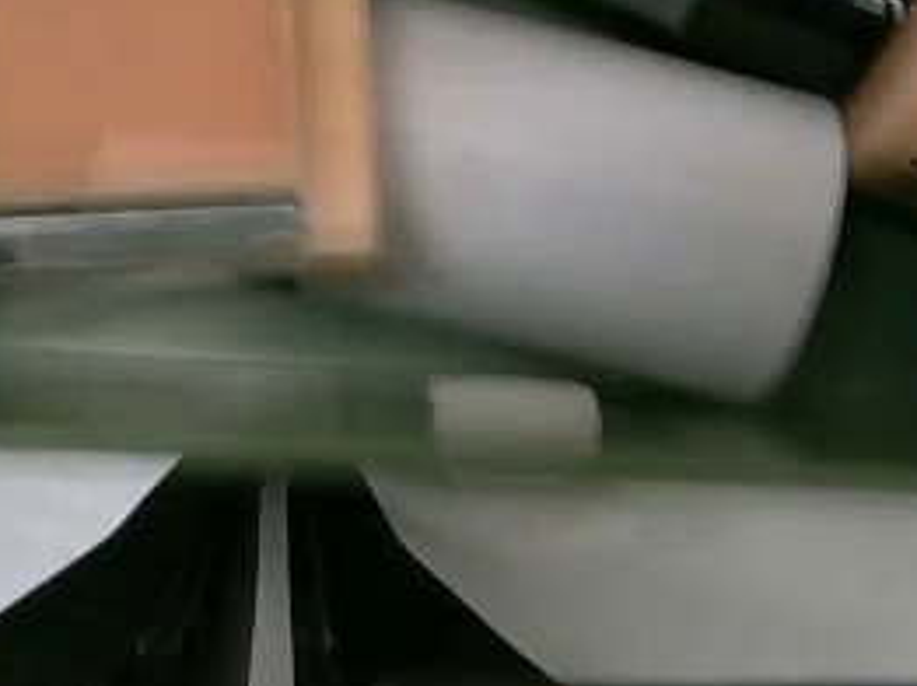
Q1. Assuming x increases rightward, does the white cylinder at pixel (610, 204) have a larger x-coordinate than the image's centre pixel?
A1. yes

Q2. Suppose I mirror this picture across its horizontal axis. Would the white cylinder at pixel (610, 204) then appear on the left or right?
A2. right

